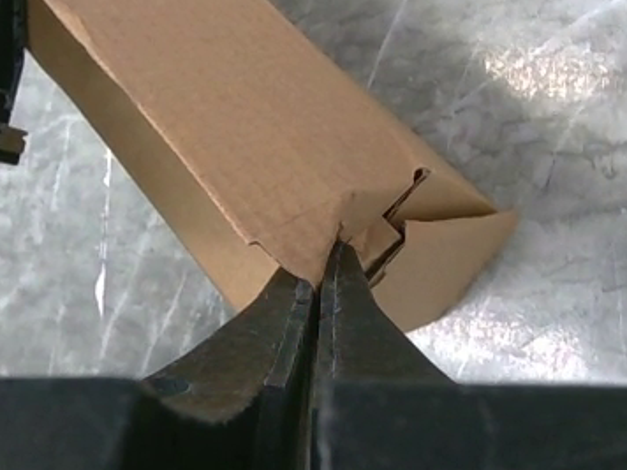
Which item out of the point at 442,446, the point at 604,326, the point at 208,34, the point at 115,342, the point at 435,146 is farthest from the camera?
the point at 115,342

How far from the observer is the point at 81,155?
354mm

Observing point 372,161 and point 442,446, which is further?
point 372,161

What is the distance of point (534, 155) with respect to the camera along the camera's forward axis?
22.3 cm

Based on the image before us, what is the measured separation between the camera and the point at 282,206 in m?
0.14

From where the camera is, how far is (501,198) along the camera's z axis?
9.09 inches

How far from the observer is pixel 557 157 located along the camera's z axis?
8.62 inches

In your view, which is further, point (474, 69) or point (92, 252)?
point (92, 252)

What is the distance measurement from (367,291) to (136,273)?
0.790 feet

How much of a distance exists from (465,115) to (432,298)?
0.213 ft

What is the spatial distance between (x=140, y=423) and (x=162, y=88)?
122 mm

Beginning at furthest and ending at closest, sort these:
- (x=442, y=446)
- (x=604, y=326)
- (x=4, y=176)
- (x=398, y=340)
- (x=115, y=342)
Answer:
(x=4, y=176)
(x=115, y=342)
(x=604, y=326)
(x=398, y=340)
(x=442, y=446)

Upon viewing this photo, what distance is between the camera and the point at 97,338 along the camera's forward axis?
356 millimetres

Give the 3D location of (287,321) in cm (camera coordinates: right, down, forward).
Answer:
(-0.4, 1.2, 10.1)

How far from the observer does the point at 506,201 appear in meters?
0.23

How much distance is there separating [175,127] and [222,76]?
0.02 m

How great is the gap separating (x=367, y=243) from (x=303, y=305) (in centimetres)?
5.5

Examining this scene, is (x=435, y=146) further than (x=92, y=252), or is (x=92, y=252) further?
(x=92, y=252)

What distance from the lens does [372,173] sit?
15.3cm

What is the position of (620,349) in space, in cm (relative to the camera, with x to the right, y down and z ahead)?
(9.5, 3.5, 21.3)

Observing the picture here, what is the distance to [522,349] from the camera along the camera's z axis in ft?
0.76

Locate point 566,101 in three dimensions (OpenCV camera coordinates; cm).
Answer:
(8.1, -4.3, 21.6)

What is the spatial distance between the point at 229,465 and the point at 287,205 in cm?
9.4
